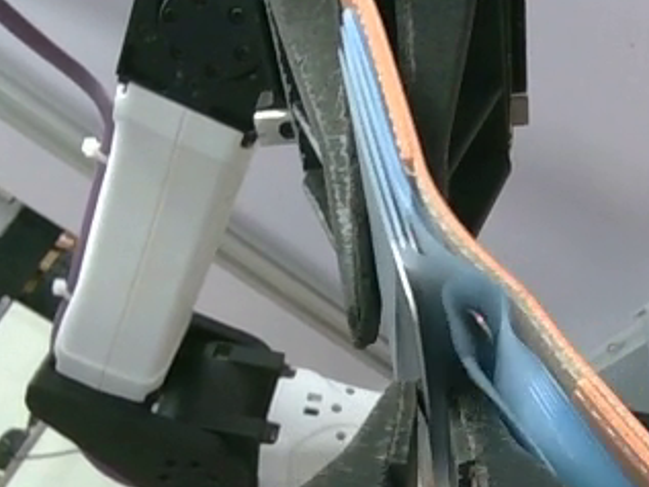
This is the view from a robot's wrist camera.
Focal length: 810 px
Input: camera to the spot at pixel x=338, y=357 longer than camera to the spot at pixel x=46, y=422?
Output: yes
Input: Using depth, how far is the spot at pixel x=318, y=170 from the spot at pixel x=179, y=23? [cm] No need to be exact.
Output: 11
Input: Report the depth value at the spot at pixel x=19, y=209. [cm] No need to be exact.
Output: 119
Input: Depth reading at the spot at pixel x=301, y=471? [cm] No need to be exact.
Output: 44
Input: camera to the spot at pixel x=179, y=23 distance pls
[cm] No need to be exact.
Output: 30
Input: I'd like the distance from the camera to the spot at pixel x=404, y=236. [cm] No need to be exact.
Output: 12
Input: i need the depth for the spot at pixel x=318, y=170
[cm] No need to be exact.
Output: 22
